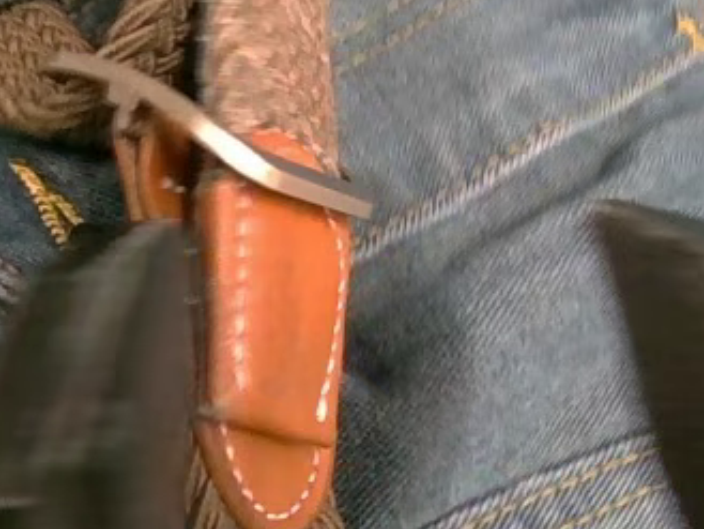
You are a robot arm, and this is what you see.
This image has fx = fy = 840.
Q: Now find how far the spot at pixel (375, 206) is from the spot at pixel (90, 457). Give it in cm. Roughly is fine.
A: 9 centimeters
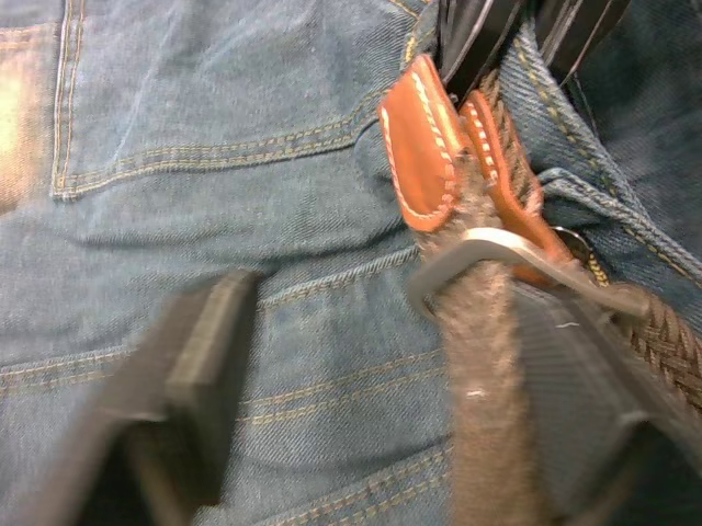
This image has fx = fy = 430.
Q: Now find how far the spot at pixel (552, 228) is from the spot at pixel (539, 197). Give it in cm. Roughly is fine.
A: 1 centimeter
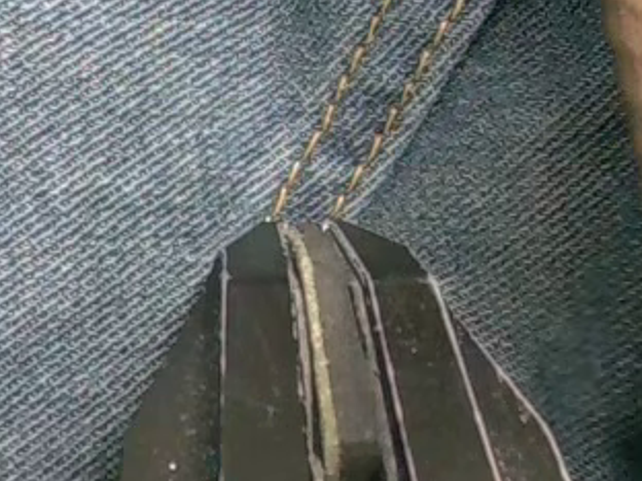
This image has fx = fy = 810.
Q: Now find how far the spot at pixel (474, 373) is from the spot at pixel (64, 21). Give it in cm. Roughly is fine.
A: 6 centimeters
